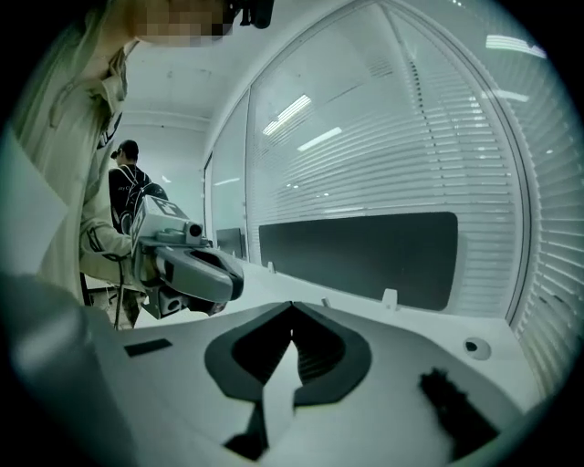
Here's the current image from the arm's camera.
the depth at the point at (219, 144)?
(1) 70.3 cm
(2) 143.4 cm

2

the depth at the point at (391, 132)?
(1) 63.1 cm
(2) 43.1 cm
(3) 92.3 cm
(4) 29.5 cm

4

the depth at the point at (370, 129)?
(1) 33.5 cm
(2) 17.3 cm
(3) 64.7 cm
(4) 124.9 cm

1

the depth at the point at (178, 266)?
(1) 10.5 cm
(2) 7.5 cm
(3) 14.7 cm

1

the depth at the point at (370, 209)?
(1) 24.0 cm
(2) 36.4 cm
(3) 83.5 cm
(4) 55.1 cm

2

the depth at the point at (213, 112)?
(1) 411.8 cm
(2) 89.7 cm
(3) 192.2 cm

3

